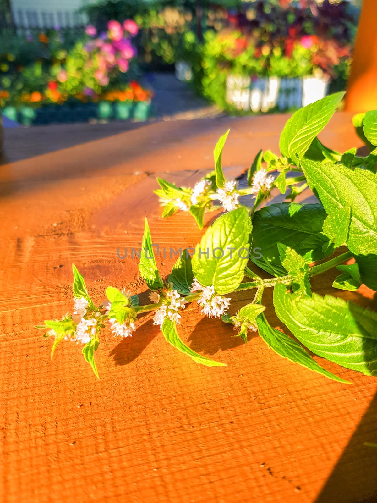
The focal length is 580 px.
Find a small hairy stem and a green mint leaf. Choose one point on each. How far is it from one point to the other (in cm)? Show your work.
Small hairy stem: pixel (258, 283), depth ≈ 24.6 cm
Green mint leaf: pixel (289, 348), depth ≈ 20.9 cm
Difference in the image plane ≈ 2.2 cm
Depth difference = 24.6 − 20.9 = 3.7 cm
Total distance = √(difference in the image plane² + depth difference²) = √(2.2² + 3.7²) = 4.3 cm
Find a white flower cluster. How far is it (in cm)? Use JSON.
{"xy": [121, 326], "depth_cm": 22.5}
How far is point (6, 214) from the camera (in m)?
0.346
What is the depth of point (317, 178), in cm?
22.6
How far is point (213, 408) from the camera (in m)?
0.208
